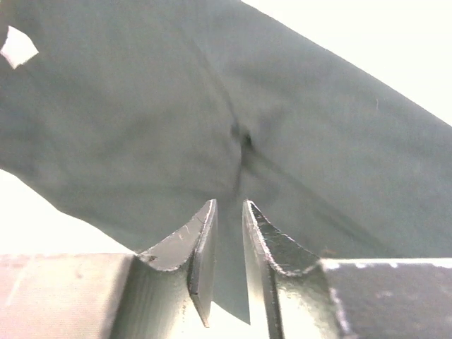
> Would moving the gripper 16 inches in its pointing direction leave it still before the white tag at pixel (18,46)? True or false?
False
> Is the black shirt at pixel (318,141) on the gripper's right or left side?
right
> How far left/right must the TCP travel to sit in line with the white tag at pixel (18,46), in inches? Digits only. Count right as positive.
-7.7
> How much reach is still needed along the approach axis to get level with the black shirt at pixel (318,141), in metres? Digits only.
0.095
